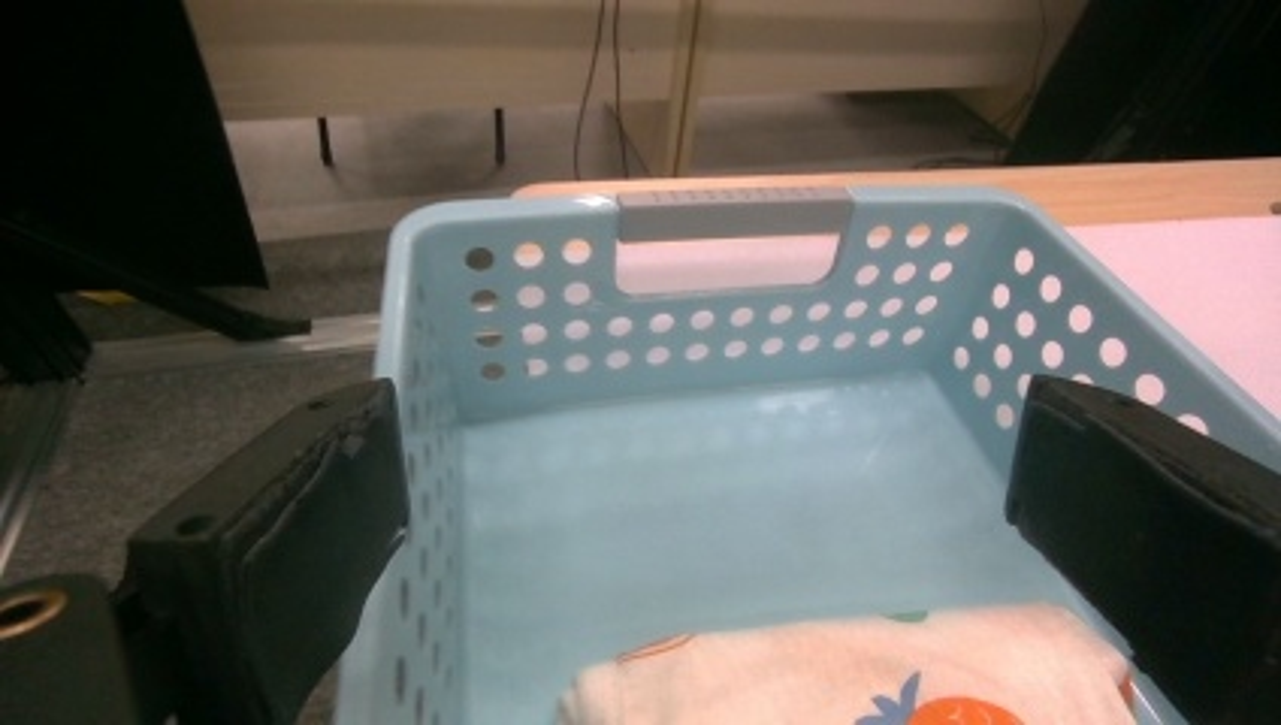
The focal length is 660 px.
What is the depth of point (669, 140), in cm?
151.2
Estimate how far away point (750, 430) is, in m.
0.25
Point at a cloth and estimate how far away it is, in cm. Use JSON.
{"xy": [844, 672], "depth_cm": 17.3}
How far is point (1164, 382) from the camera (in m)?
0.18
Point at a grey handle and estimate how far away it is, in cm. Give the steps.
Pixel: (735, 212)
Edge pixels: (620, 217), (849, 209)
Span in the image = sqrt((849 - 620)^2 + (217 - 209)^2) = 229 px
True span ≈ 7.8 cm
Distance = focal length * true span / span in the image = 660 * 7.8 / 229 = 22.5 cm
